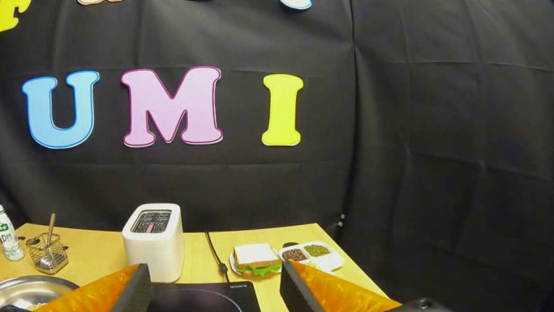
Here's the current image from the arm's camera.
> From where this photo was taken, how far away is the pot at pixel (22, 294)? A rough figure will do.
283 mm
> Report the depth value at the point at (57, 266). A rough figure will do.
470 mm
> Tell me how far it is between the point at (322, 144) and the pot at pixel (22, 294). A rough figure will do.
1167 mm
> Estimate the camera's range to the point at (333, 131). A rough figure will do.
1103 mm
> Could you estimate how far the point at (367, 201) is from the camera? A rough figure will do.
1099 mm
